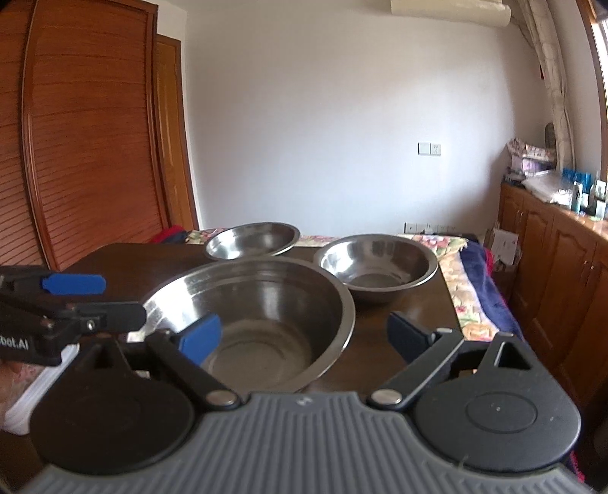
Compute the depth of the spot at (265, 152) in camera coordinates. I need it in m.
approx. 2.04 m
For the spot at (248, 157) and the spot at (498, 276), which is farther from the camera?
the spot at (248, 157)
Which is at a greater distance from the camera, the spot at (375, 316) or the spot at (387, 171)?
the spot at (387, 171)
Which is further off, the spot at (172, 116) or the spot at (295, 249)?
the spot at (172, 116)
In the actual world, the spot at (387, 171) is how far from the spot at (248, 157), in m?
approx. 1.06 m
